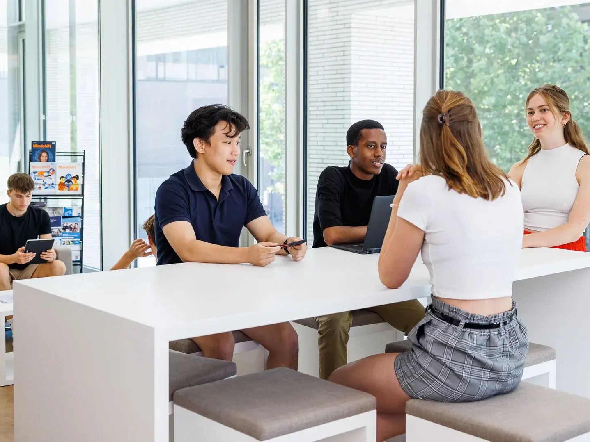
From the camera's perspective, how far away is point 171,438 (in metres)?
2.43

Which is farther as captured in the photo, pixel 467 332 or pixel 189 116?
pixel 189 116

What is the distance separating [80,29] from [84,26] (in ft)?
0.16

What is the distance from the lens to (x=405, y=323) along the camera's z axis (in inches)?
125

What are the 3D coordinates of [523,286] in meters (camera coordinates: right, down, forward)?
(0.95, 0.27, 3.14)

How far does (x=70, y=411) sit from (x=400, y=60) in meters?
3.23

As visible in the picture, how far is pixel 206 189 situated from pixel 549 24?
6.79 ft

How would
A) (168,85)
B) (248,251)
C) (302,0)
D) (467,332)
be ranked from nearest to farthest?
(467,332) → (248,251) → (302,0) → (168,85)

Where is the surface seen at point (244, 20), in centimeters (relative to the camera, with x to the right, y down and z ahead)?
(-41, -162, 601)

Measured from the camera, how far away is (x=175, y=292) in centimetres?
214

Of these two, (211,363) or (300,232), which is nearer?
(211,363)

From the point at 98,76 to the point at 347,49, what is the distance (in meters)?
2.58

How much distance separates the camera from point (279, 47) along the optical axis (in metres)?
5.66

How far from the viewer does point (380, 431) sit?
235cm

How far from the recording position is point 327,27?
17.1ft

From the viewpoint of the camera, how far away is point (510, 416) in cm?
196

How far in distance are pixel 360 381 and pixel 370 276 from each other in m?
0.37

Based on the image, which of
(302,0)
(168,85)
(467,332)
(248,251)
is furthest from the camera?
(168,85)

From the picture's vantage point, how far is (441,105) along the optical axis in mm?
2200

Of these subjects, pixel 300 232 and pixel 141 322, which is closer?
pixel 141 322

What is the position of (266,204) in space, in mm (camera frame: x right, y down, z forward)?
(-224, -128, 5875)

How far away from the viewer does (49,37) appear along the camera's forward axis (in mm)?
6401

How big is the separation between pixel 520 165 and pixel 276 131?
2629 mm
